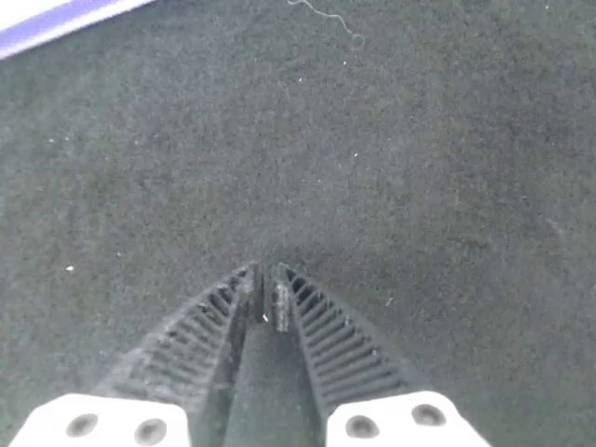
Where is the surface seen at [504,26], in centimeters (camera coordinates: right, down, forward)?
(7.5, -6.9, 15.1)

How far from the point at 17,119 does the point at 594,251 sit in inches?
7.80

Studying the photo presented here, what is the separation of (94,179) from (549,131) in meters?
0.16

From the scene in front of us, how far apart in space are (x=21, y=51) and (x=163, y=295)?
0.299 ft

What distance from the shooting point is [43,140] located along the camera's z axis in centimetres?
13.6

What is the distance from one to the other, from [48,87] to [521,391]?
0.611 feet

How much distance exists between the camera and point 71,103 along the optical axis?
5.34 inches

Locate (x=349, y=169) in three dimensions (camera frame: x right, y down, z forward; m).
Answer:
(0.019, -0.017, 0.142)

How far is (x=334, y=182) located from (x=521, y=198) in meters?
0.07

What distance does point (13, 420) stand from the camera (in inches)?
5.03

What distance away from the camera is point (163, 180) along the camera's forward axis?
0.14m

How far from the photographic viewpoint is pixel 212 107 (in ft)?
0.46

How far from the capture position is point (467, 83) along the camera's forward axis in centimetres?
14.7

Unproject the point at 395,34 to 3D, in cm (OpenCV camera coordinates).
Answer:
(3.5, -6.3, 14.5)

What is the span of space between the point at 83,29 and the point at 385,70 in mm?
101

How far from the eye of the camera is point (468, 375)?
0.14m

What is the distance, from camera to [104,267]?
0.439 feet

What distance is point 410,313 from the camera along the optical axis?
142 millimetres
